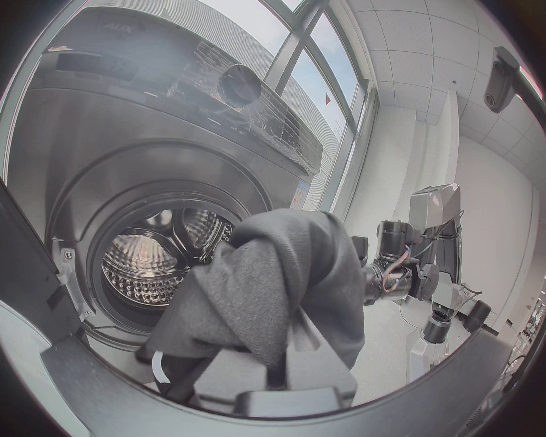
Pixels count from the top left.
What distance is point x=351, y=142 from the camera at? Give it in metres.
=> 1.899 m, roughly.
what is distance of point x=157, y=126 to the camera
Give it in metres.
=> That's 0.121 m.
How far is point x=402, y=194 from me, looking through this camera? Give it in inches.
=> About 69.1 in.
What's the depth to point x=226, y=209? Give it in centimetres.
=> 24.4 cm, roughly.
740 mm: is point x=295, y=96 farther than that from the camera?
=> yes
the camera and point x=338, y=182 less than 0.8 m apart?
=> no
